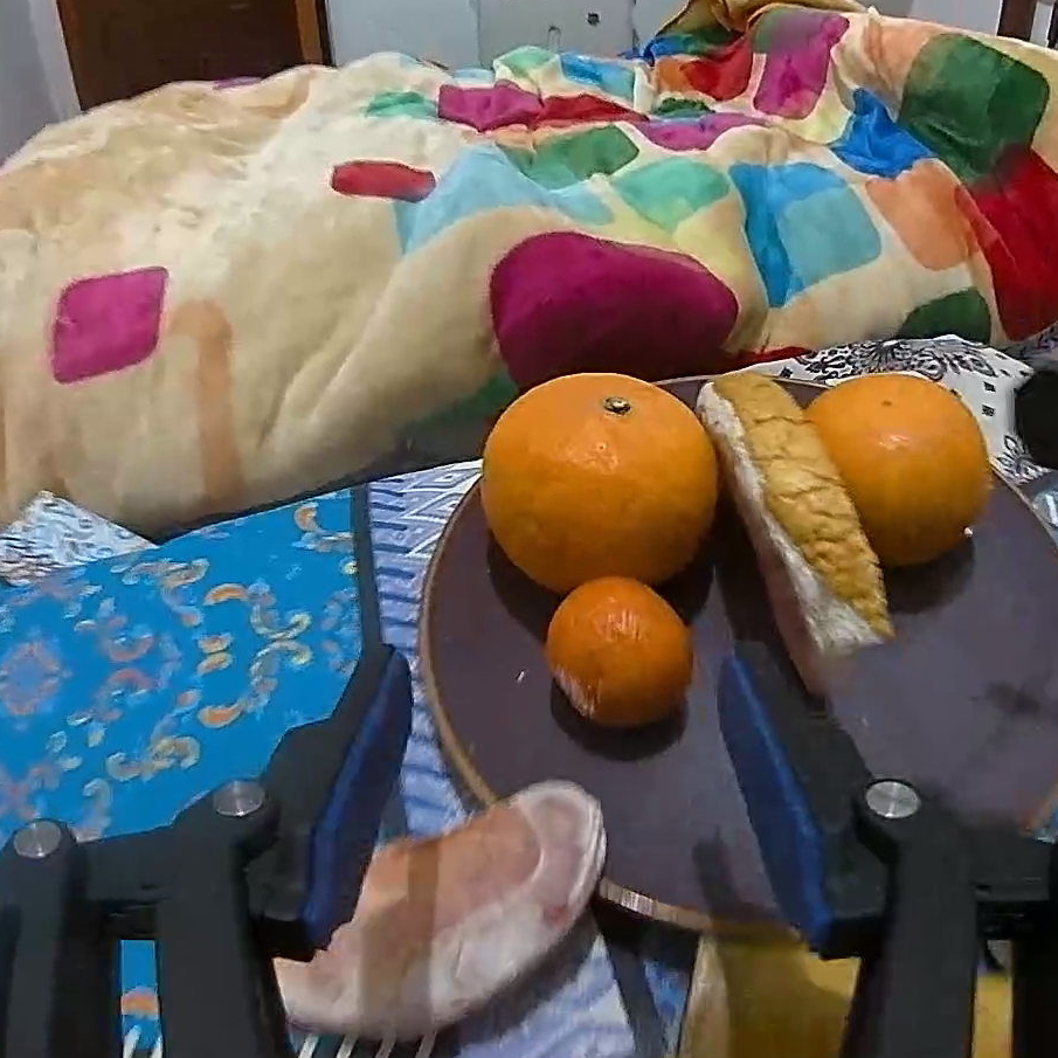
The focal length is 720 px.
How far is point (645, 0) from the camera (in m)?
1.669
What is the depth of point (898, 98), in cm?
60.4
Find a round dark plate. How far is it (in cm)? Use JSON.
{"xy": [972, 703], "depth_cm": 17.0}
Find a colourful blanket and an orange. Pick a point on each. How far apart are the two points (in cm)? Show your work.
Colourful blanket: at (199, 302), depth: about 40.5 cm
Orange: at (595, 465), depth: about 17.9 cm
Difference in the image plane: about 26.5 cm
Depth difference = 40.5 - 17.9 = 22.6 cm
Total distance = sqrt(difference in the image plane^2 + depth difference^2) = sqrt(26.5^2 + 22.6^2) = 34.8 cm
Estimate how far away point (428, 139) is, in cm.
63.2
